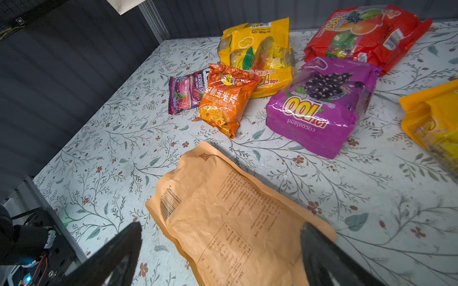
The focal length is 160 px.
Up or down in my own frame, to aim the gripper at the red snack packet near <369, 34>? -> In the gripper frame, the vertical direction toward the red snack packet near <369, 34> is up.
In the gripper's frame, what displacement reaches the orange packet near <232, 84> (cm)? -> The fingertips will meet the orange packet near <232, 84> after a gripper-frame move of 3.0 cm right, 3.2 cm up and 29.6 cm forward.
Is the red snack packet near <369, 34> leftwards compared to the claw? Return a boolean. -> false
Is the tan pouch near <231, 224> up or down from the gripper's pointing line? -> For pointing at the tan pouch near <231, 224>, the required vertical shift in the gripper's own frame is down.
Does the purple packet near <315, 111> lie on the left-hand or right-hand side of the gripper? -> Right.
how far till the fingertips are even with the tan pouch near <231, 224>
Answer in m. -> 0.097 m.
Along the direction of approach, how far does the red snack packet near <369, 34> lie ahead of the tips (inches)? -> The red snack packet near <369, 34> is 11.2 in ahead.
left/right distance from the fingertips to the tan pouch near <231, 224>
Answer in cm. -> It's 1.8 cm right.
